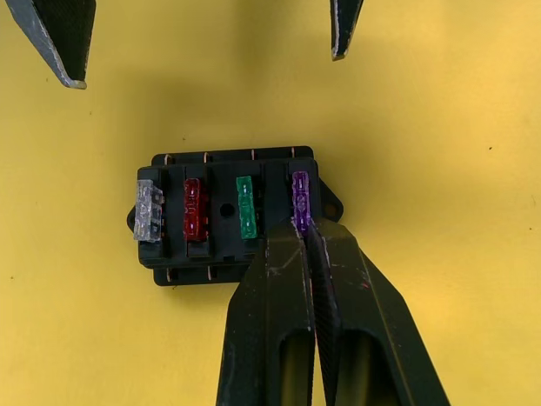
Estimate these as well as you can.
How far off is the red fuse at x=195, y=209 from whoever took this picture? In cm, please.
11.0cm.
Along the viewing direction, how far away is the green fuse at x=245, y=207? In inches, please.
4.4in.
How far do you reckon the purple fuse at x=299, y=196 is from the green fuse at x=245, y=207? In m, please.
0.018m.
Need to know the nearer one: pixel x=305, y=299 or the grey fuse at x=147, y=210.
Pixel x=305, y=299.
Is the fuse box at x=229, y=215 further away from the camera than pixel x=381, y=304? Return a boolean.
True
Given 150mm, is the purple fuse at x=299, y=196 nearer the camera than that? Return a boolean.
True
